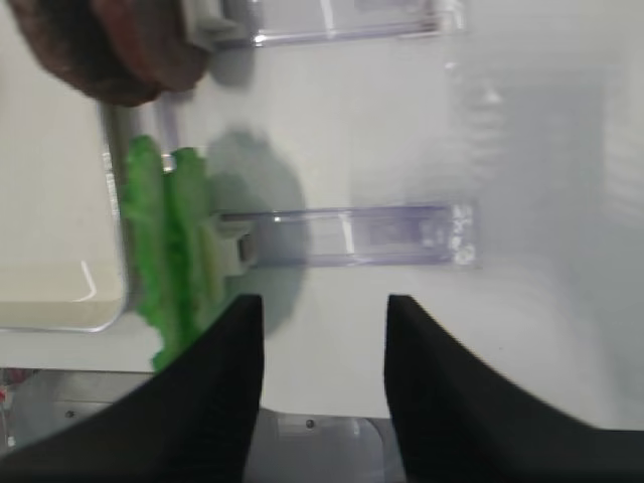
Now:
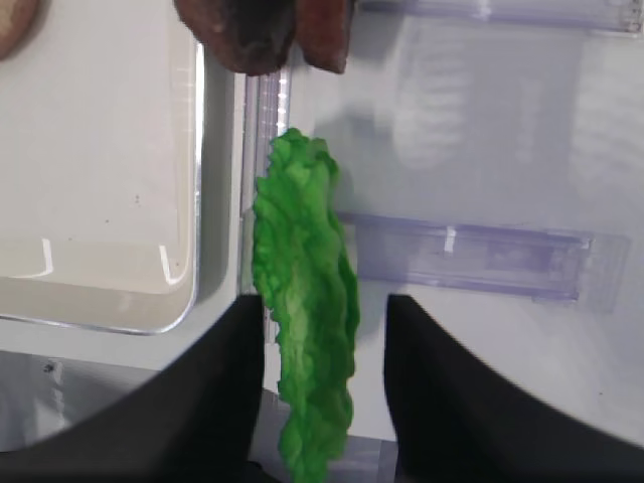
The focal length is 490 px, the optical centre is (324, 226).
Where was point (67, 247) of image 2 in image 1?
[29, 274]
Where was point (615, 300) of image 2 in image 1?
[485, 257]
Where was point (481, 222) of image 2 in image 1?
[356, 205]
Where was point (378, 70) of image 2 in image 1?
[246, 93]
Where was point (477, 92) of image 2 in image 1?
[328, 97]
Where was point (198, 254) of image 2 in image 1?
[123, 262]
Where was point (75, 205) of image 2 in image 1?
[31, 238]
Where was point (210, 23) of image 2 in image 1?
[63, 68]
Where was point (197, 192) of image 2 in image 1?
[117, 211]
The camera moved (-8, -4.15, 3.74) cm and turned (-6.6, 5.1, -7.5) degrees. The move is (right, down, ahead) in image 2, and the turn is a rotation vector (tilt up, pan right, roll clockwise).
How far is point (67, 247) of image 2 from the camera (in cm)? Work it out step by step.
In image 1: (29, 274)
Lens distortion: small
With the camera's turn undone = (29, 274) rotated by (6.6, -5.1, 7.5) degrees = (-34, 175)
Disparity in x = -34 - 67 = -101 px
Pixels from centre = -34 - 324 = -358 px
Depth = (focal length * move right - pixels from centre * move ahead) / disparity = (490 * (-8) - (-358) * 3.74) / (-101) = (-3920 - (-1338.92)) / (-101) = -2581.08 / (-101) = 25.6 cm
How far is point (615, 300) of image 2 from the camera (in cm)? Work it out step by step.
In image 1: (485, 257)
Lens distortion: small
With the camera's turn undone = (485, 257) rotated by (6.6, -5.1, 7.5) degrees = (436, 218)
Disparity in x = 436 - 615 = -179 px
Pixels from centre = 436 - 324 = 112 px
Depth = (focal length * move right - pixels from centre * move ahead) / disparity = (490 * (-8) - 112 * 3.74) / (-179) = (-3920 - 418.88) / (-179) = -4338.88 / (-179) = 24.2 cm
